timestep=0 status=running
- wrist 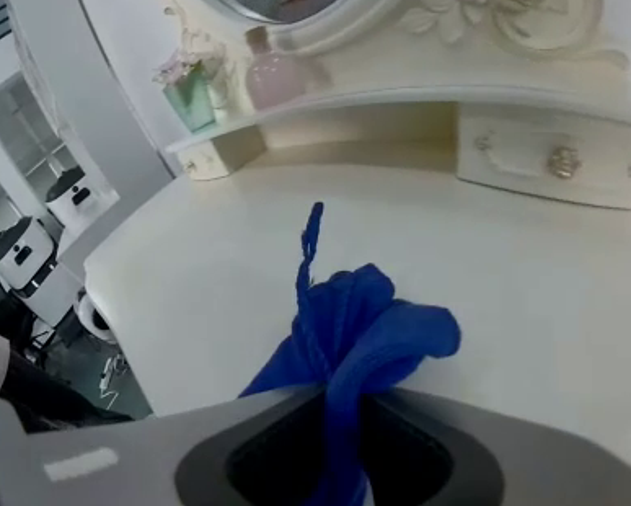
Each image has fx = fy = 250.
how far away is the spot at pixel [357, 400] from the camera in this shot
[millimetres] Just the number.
91
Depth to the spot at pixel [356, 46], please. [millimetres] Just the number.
258
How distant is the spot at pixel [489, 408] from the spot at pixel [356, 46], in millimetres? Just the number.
381
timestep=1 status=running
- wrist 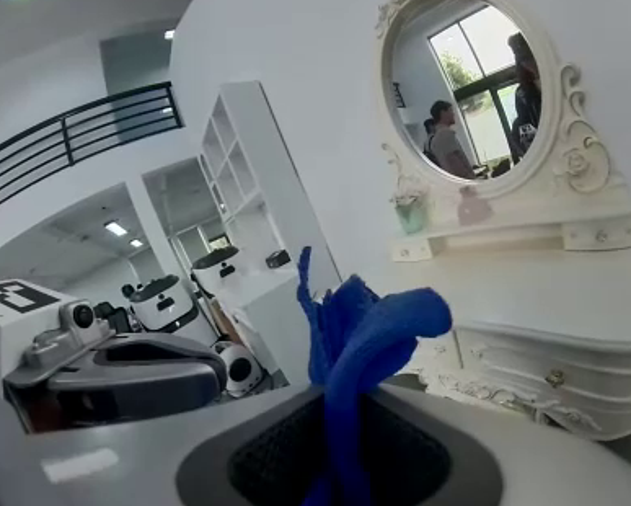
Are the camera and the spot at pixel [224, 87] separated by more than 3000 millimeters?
no
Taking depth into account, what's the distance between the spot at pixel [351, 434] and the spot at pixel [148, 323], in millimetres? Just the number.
2598
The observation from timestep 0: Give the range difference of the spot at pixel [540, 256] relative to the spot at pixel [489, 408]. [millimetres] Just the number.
39
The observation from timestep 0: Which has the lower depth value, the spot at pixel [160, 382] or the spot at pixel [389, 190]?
spot at pixel [160, 382]
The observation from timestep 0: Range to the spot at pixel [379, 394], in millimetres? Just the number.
90
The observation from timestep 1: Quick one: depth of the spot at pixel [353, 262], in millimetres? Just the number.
1344
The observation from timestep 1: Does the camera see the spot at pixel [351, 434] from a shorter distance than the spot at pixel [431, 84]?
yes
